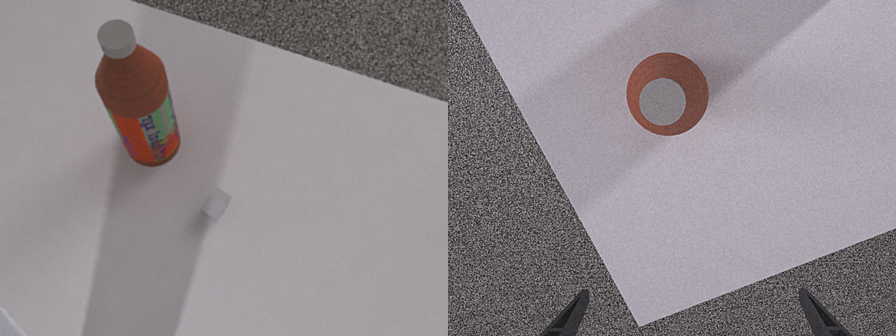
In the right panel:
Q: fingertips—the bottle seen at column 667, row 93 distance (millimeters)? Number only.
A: 131
